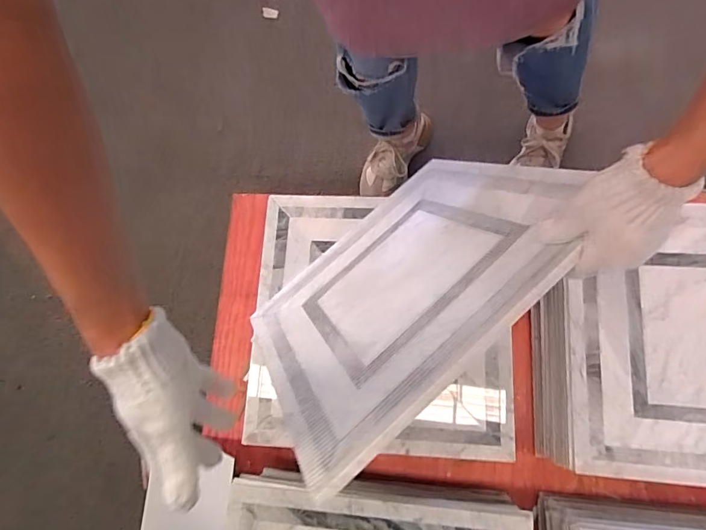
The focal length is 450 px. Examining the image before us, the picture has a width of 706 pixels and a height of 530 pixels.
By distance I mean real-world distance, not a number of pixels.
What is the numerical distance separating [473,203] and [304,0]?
88.4cm

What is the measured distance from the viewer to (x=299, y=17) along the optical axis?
1157 millimetres

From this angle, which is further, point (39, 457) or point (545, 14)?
point (39, 457)

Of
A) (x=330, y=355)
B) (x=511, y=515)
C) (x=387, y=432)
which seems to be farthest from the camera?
(x=511, y=515)

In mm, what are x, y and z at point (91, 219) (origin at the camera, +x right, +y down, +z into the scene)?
(-164, -29, 282)

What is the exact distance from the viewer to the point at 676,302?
25.92 inches

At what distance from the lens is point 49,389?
0.968m

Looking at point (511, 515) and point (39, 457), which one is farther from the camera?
point (39, 457)

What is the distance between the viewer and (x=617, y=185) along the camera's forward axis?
334 mm

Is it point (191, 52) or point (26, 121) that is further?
point (191, 52)

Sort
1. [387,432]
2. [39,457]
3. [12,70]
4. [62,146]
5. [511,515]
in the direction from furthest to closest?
[39,457]
[511,515]
[387,432]
[62,146]
[12,70]

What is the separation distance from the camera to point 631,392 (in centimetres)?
63.7

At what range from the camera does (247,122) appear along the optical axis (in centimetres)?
111.9

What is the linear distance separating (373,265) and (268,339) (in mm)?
178

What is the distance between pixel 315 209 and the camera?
760mm

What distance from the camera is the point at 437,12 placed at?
52.0 cm

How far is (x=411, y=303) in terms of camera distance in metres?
0.492

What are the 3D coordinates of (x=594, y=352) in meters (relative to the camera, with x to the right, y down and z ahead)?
(0.351, 0.126, 0.653)

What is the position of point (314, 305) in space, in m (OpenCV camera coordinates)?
(-0.055, 0.057, 0.633)

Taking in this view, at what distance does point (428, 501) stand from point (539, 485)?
260 millimetres

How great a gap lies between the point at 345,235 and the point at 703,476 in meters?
0.595

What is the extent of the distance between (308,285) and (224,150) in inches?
21.73

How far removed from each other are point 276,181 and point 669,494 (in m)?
0.956
